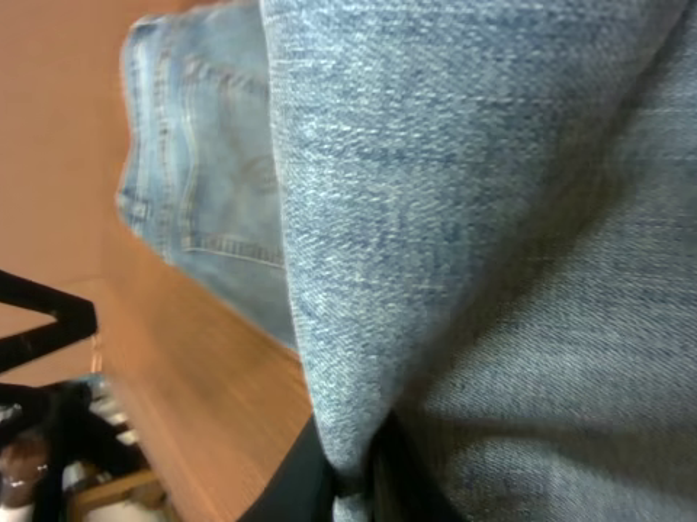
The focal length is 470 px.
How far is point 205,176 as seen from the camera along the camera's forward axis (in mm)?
359

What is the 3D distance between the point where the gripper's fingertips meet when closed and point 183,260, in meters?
0.32

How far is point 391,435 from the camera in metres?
0.08

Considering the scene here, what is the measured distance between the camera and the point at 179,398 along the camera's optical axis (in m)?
0.47

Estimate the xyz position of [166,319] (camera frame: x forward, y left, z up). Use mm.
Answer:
(486, 188, -61)

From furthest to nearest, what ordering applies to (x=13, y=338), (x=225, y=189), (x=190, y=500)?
(x=190, y=500) → (x=225, y=189) → (x=13, y=338)

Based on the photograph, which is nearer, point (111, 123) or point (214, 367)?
point (214, 367)

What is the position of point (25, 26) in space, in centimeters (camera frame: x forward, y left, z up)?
(54.3, 37.4, 27.2)

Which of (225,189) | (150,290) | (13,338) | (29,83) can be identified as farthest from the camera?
(29,83)

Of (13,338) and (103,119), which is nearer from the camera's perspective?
(13,338)

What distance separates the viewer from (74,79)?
588mm

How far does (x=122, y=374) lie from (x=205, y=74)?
420 mm

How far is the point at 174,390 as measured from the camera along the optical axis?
0.47m

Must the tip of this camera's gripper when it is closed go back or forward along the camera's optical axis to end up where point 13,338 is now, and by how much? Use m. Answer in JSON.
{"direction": "forward", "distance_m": 0.074}

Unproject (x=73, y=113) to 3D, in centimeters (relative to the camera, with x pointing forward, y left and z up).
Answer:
(60.1, 35.3, 18.9)

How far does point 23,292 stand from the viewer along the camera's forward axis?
18.0 centimetres

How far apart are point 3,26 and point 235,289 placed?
458 millimetres

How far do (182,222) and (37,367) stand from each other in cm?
46.7

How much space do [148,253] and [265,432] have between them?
10.42 inches

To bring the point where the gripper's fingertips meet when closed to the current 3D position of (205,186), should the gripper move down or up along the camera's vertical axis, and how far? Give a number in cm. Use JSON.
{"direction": "up", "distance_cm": 9.1}

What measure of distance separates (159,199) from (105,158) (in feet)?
0.96

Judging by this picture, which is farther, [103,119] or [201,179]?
[103,119]

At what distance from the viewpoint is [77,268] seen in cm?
67.8

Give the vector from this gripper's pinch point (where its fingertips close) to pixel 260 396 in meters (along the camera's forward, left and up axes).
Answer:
(0.259, 0.067, -0.067)

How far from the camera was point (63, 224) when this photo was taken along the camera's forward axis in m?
0.64

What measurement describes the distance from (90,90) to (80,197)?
143mm

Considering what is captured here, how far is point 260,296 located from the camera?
0.33 meters
